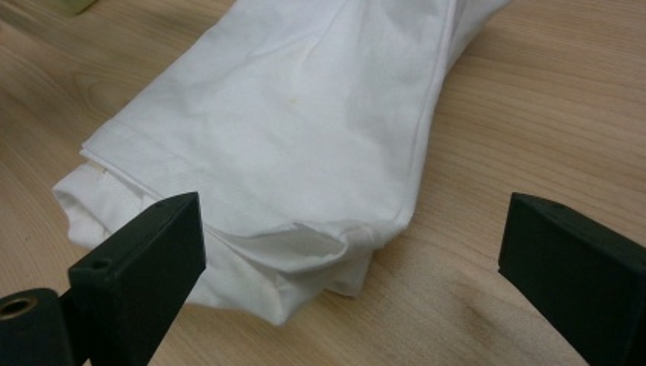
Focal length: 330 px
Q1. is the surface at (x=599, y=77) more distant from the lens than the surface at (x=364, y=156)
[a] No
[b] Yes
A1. [b] Yes

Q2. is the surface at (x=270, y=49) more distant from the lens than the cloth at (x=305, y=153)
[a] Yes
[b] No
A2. [a] Yes

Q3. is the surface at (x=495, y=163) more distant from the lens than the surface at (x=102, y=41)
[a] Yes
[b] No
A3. [b] No

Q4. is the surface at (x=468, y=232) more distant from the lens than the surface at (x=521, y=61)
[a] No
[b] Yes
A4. [a] No

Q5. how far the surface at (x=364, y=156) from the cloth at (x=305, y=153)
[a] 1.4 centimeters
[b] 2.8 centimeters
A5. [b] 2.8 centimeters

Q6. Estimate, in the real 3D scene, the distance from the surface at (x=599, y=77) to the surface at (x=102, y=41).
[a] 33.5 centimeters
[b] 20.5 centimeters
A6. [a] 33.5 centimeters

